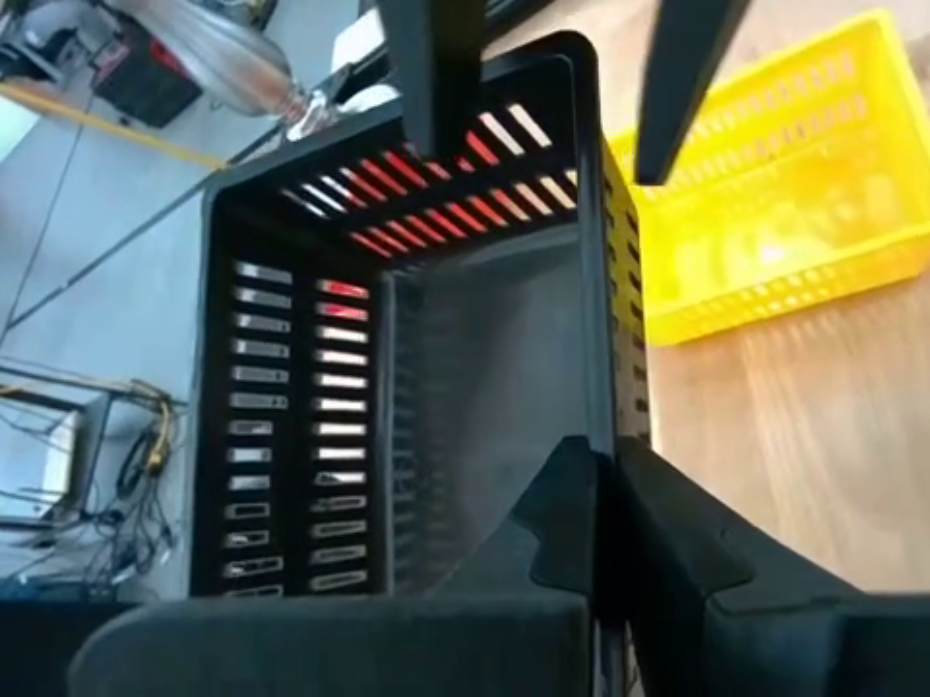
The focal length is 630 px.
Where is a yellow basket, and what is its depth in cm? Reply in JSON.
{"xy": [799, 215], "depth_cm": 31.0}
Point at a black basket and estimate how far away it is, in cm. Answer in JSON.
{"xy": [423, 345], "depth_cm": 17.4}
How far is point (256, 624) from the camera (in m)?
0.035
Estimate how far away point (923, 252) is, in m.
0.242
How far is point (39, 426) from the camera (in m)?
2.541
